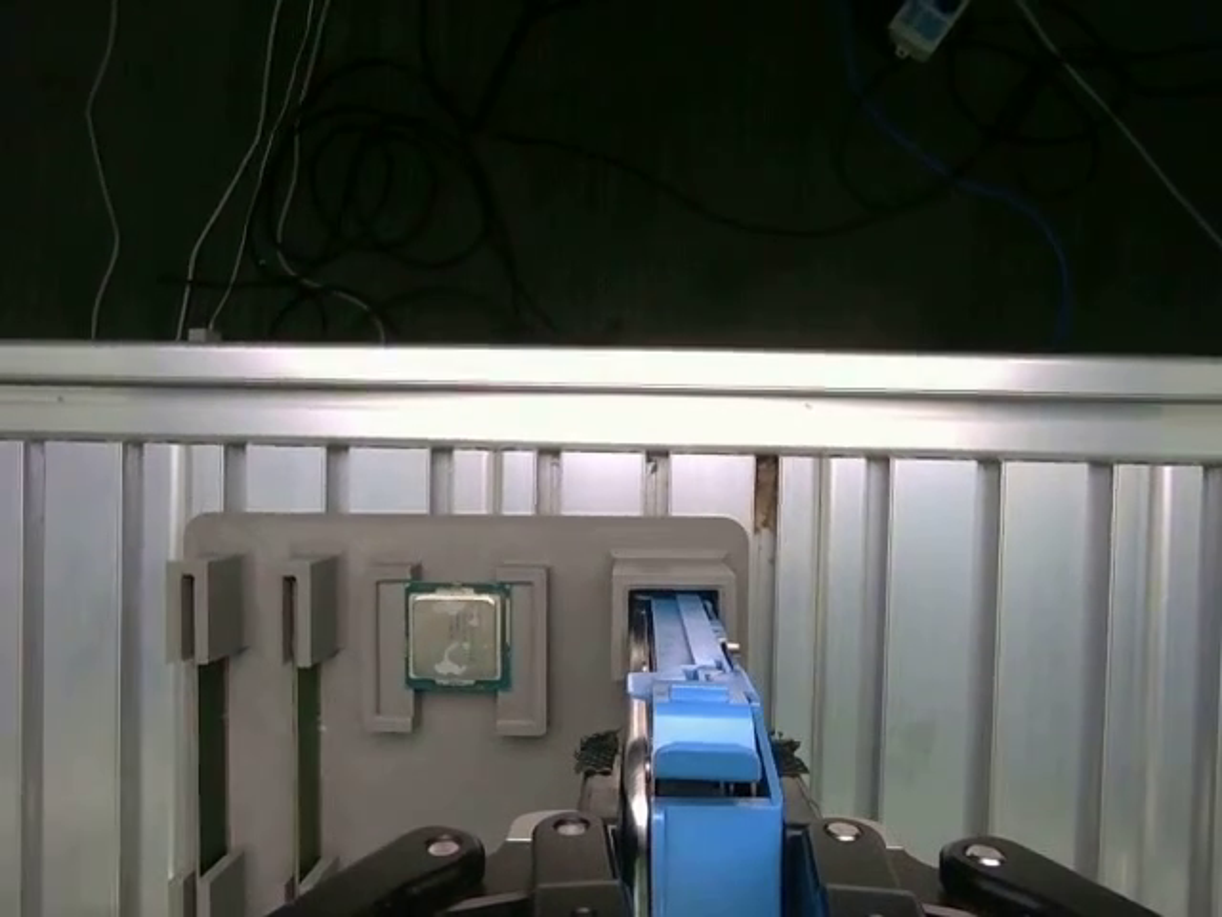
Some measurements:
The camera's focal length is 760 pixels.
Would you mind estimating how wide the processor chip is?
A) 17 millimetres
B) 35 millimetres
B) 35 millimetres
